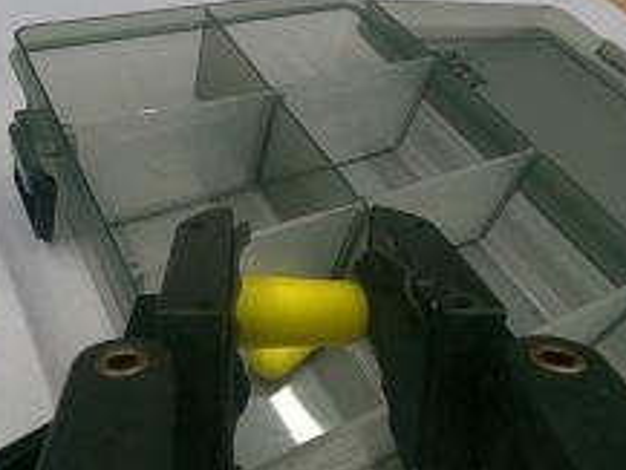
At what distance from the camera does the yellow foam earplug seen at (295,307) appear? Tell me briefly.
I'd say 9.8 cm.

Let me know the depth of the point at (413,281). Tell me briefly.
8.5 cm, roughly.

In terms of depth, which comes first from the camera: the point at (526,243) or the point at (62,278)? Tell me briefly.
Looks like the point at (62,278).

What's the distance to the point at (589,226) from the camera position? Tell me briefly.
The depth is 18.5 cm.

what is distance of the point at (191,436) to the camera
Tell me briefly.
Roughly 7.6 cm from the viewpoint.

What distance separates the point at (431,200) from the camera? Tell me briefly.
Looks like 18.1 cm.

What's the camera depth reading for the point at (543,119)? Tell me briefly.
Somewhere near 27.6 cm.

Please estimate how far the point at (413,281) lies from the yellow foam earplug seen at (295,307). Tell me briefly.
It comes to 2.1 cm.

